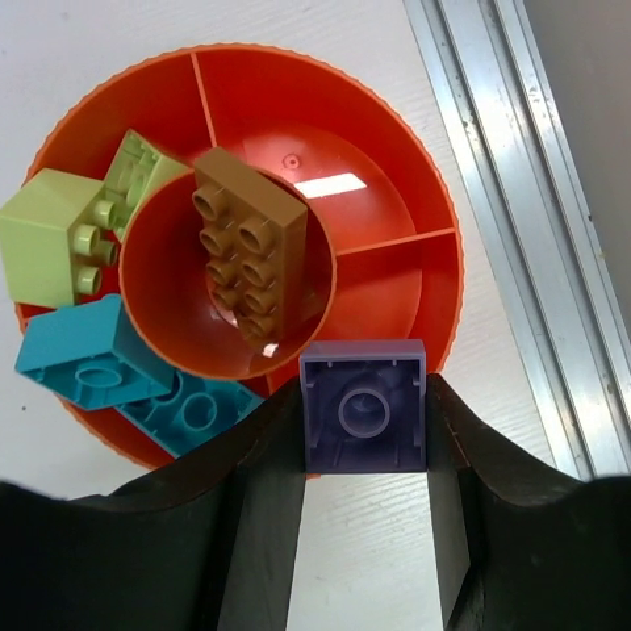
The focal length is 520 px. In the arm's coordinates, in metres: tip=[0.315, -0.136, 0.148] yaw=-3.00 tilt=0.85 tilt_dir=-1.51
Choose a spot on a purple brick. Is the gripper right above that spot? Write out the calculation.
Purple brick: pixel (364, 406)
Going straight down, the gripper lands at: (368, 386)
Offset right in the image ≈ -0.001 m
Offset up in the image ≈ -0.003 m
Image right, in the arm's axes = (cos(yaw), sin(yaw)) = (cos(-3.00), sin(-3.00)) = (-0.990, -0.141)
Image up, in the arm's axes = (-sin(yaw), cos(yaw)) = (0.141, -0.990)
Move = offset right * image right + offset up * image up = -0.001 * (-0.990, -0.141) + (-0.003) * (0.141, -0.990) = (0.001, 0.003) m
Target = tip + move = (0.315, -0.136) + (0.001, 0.003) = (0.316, -0.133) m
Length of the move = sqrt(0.001^2 + 0.003^2) = 0.003 m
Lined up (within 0.02 m)? 0.003 < 0.02, so yes
